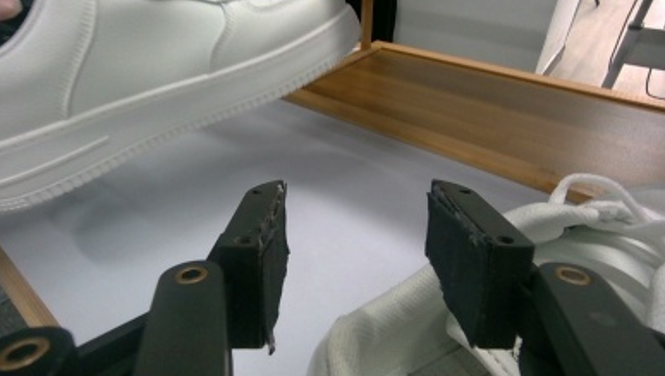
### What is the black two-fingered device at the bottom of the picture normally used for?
Gripping and picking up objects

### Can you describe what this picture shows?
A black two-fingered gripper is over a white surface with wooden edges, with one white shoe held up at the upper left and another at the lower right.

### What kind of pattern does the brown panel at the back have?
Wood grain

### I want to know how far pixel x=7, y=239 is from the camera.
Around 27.5 centimetres

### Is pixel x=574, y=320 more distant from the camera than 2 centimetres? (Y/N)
Y

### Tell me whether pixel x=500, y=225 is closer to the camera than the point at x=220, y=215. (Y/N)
Y

